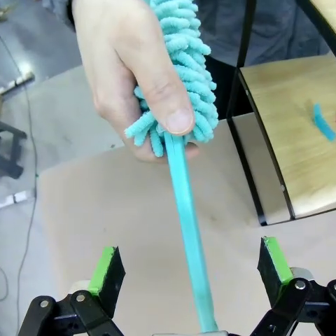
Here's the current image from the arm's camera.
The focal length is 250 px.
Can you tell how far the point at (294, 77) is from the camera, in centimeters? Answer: 29.3 cm
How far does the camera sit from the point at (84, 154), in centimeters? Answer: 148.2 cm
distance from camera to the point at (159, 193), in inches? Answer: 17.4 in
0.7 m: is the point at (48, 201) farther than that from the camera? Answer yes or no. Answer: no
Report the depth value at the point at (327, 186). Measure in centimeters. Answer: 25.4 cm
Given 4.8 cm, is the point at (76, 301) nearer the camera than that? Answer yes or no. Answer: no
